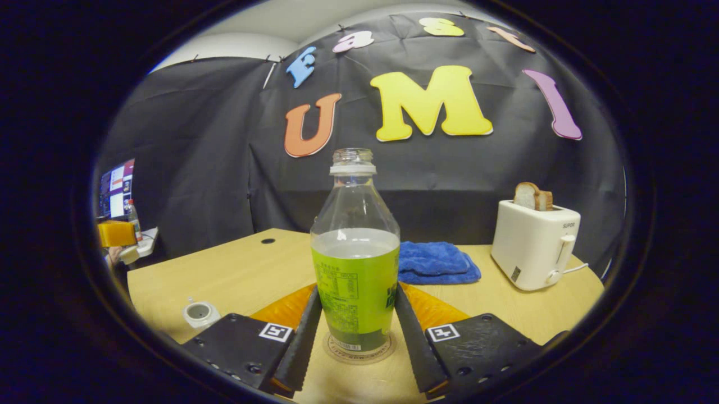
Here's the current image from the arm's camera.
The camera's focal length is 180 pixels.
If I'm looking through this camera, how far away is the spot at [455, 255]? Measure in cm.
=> Approx. 34.5 centimeters
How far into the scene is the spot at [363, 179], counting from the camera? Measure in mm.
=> Approx. 115 millimeters
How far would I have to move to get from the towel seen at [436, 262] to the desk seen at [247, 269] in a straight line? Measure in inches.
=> Approx. 18.3 inches
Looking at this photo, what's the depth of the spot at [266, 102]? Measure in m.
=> Approx. 0.929 meters
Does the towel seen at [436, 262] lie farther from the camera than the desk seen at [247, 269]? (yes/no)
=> No
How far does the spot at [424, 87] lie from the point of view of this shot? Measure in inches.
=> Approx. 17.3 inches
